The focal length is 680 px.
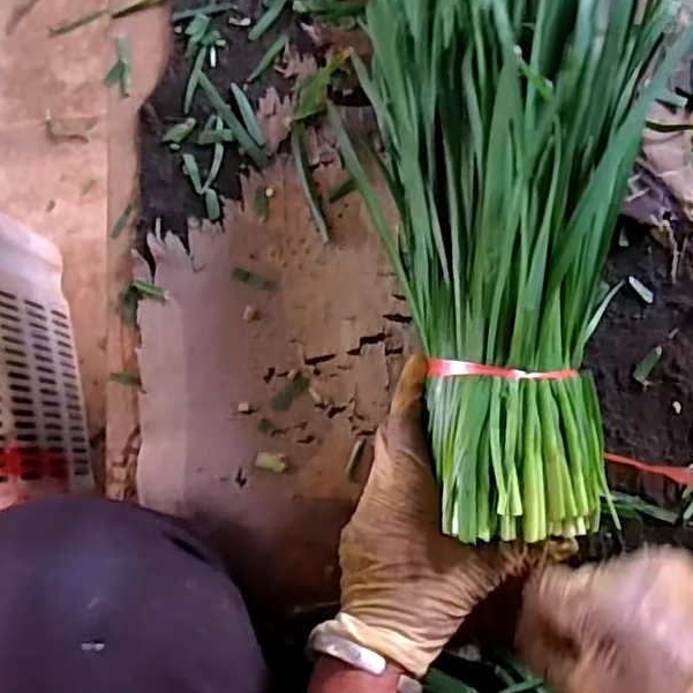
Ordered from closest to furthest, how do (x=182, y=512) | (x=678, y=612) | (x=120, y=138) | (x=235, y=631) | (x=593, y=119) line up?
(x=678, y=612), (x=593, y=119), (x=235, y=631), (x=182, y=512), (x=120, y=138)

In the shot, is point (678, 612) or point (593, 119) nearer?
point (678, 612)

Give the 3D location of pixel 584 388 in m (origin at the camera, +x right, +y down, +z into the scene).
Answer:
(0.135, 0.023, 0.374)

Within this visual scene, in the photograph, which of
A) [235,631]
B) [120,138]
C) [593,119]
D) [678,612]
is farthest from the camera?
[120,138]

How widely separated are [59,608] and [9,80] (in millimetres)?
715

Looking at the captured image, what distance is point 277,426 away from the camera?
0.456m

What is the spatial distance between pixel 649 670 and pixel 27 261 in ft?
2.138

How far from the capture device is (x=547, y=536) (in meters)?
0.357

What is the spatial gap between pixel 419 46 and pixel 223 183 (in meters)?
0.178

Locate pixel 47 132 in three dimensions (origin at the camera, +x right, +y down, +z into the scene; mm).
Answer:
(-330, -246, 827)

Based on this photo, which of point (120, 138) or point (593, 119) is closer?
point (593, 119)

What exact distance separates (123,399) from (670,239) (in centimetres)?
37.5

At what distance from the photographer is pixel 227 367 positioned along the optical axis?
0.467 meters

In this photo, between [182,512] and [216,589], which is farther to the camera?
[182,512]

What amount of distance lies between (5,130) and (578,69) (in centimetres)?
71.3

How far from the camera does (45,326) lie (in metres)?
0.714

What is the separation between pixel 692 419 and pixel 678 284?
8.8 centimetres

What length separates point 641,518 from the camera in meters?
0.409

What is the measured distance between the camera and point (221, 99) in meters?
0.491

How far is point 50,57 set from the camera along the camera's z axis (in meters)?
0.837

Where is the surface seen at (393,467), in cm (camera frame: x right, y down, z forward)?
(2.8, 6.6, 38.2)

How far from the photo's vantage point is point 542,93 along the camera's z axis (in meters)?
0.336

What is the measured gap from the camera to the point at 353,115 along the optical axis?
1.552 ft
